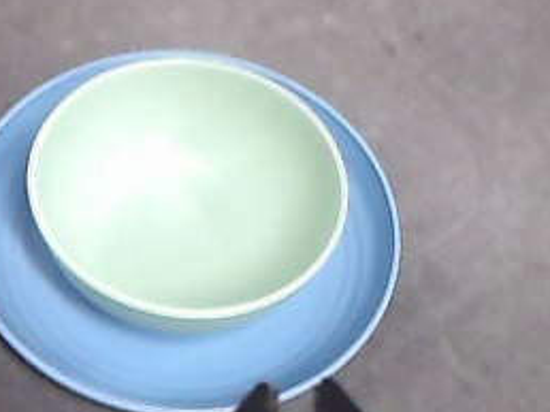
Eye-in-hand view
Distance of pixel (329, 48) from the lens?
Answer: 55.8 cm or so.
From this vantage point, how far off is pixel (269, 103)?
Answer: About 47.2 cm from the camera.
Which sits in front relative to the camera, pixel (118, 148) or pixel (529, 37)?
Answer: Pixel (118, 148) is closer to the camera.
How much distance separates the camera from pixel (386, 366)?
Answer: 44.6 cm or so.
